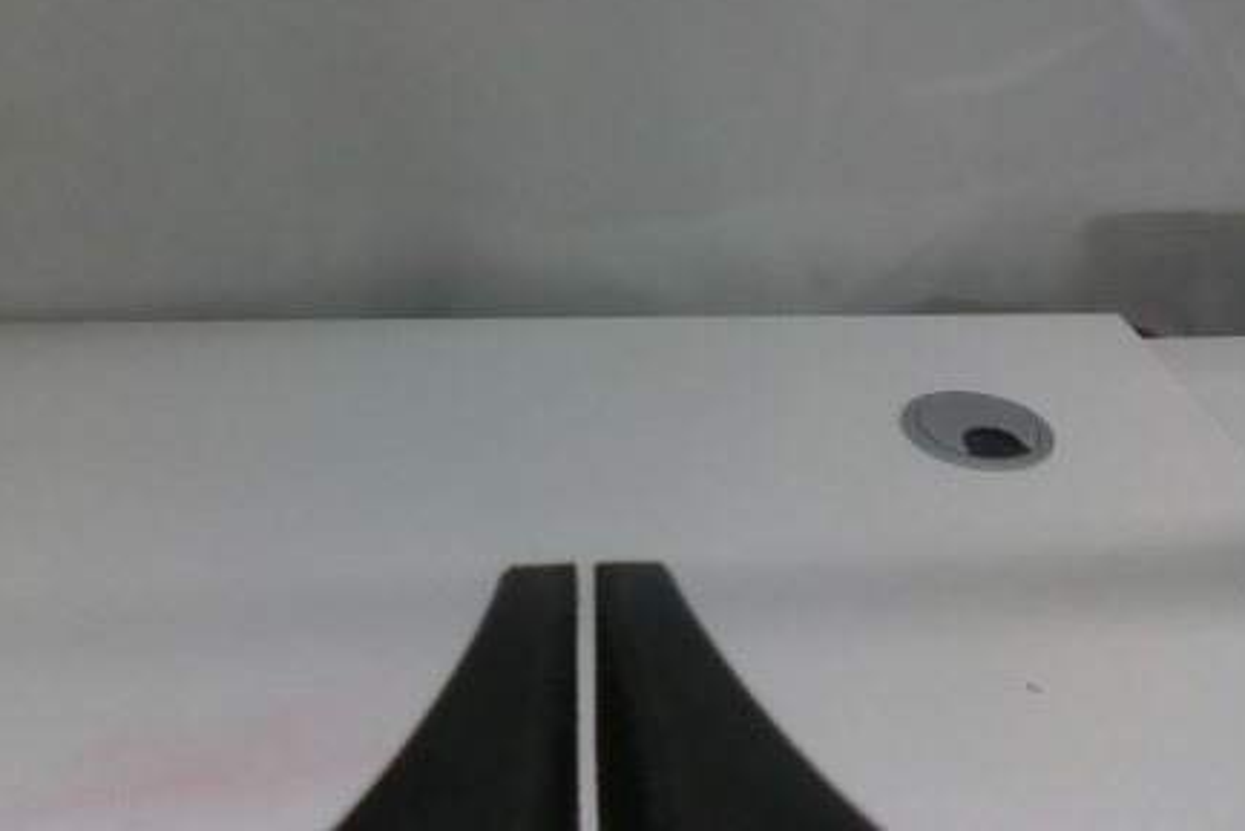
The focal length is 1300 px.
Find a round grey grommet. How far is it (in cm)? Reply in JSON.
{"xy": [976, 429], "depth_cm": 51.5}
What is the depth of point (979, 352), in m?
0.58
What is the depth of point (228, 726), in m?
0.36
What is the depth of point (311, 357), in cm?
55.9
